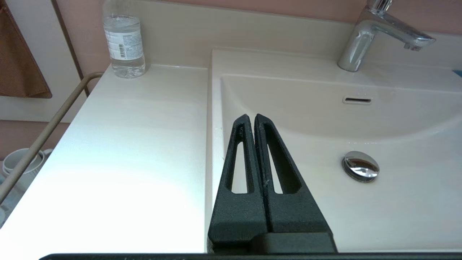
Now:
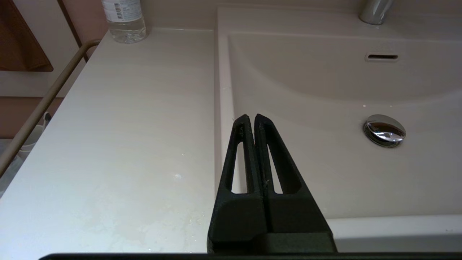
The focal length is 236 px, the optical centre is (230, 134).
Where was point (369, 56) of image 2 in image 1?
[345, 99]
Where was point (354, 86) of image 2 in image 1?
[333, 125]
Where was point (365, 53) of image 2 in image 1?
[342, 96]
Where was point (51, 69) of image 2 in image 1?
[50, 96]
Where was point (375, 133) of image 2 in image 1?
[352, 169]
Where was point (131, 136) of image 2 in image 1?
[128, 169]
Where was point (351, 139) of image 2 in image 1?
[331, 174]
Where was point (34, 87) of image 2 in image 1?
[30, 112]
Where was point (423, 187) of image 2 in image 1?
[394, 221]
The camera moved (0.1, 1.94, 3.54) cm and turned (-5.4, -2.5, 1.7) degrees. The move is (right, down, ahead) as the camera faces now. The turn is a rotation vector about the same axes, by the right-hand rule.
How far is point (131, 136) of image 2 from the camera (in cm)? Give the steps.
In image 1: (128, 169)
Lens distortion: small
With the camera's turn undone = (128, 169) rotated by (5.4, 2.5, -1.7) degrees = (142, 149)
Disparity in y = 149 - 136 = 13 px
Pixels from centre = 149 - 134 = 15 px
Depth = (focal length * move down - pixels from centre * move ahead) / disparity = (236 * 1.94 - 15 * 3.54) / 13 = (457.84 - 53.1) / 13 = 404.74 / 13 = 31.1 cm
